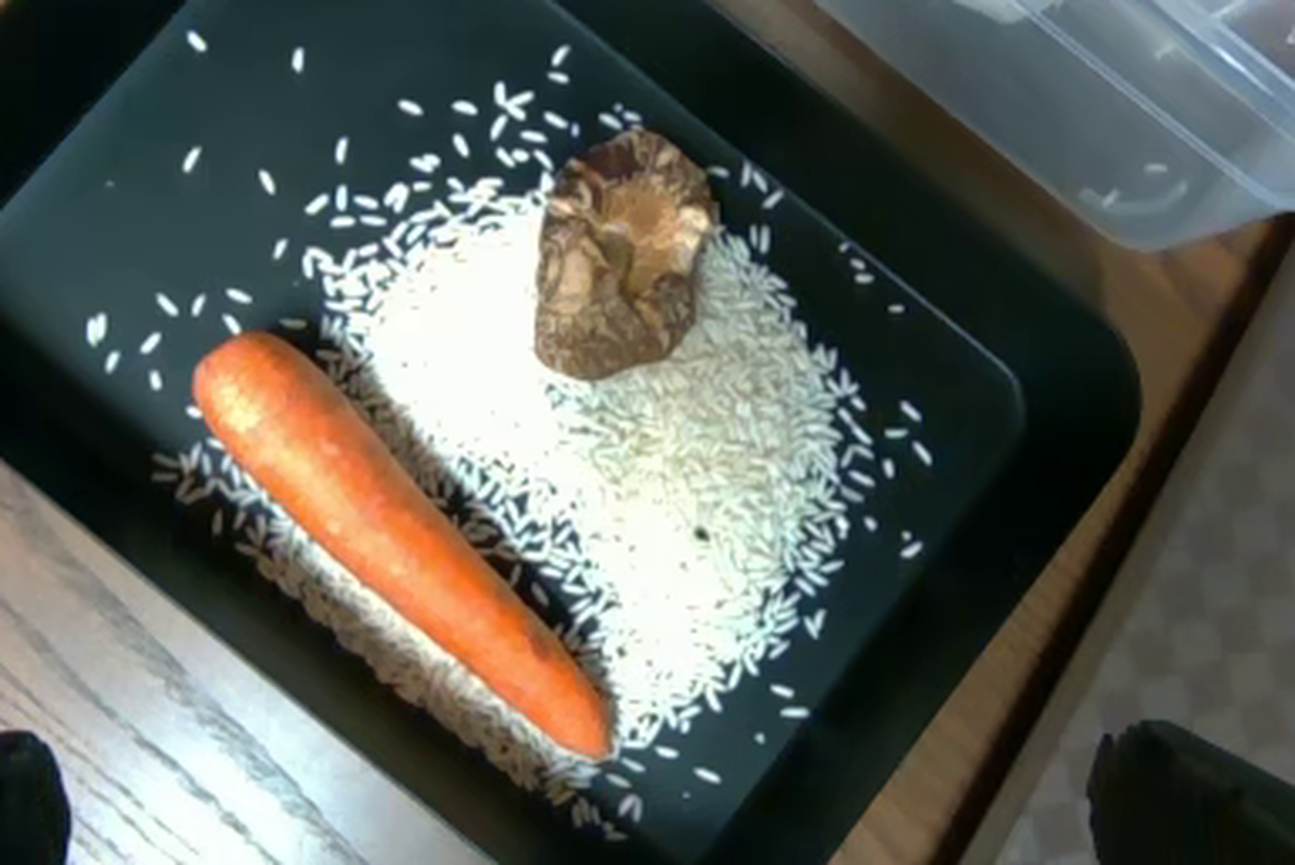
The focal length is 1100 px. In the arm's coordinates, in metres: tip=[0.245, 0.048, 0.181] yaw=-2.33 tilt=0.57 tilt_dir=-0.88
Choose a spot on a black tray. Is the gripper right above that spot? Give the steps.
Black tray: at (18, 217)
Spot straight below the gripper: (520, 612)
Gap right in the image ≈ -0.133 m
Gap up in the image ≈ 0.099 m
Image right, in the arm's axes = (cos(yaw), sin(yaw)) = (cos(-2.33), sin(-2.33)) = (-0.688, -0.725)
Image up, in the arm's axes = (-sin(yaw), cos(yaw)) = (0.725, -0.688)
Move = gap right * image right + gap up * image up = -0.133 * (-0.688, -0.725) + 0.099 * (0.725, -0.688) = (0.163, 0.028) m
Goal = tip + move = (0.245, 0.048) + (0.163, 0.028) = (0.408, 0.076) m
Distance to move = sqrt(0.163^2 + 0.028^2) = 0.165 m
Lined up (within 0.02 m)? 0.165 >= 0.02, so no
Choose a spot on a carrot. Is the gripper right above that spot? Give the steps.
Carrot: at (287, 425)
Spot straight below the gripper: (520, 612)
Gap right in the image ≈ -0.055 m
Gap up in the image ≈ 0.043 m
Image right, in the arm's axes = (cos(yaw), sin(yaw)) = (cos(-2.33), sin(-2.33)) = (-0.688, -0.725)
Image up, in the arm's axes = (-sin(yaw), cos(yaw)) = (0.725, -0.688)
Move = gap right * image right + gap up * image up = -0.055 * (-0.688, -0.725) + 0.043 * (0.725, -0.688) = (0.069, 0.010) m
Goal = tip + move = (0.245, 0.048) + (0.069, 0.010) = (0.314, 0.058) m
Distance to move = sqrt(0.069^2 + 0.010^2) = 0.070 m
Lined up (within 0.02 m)? 0.070 >= 0.02, so no
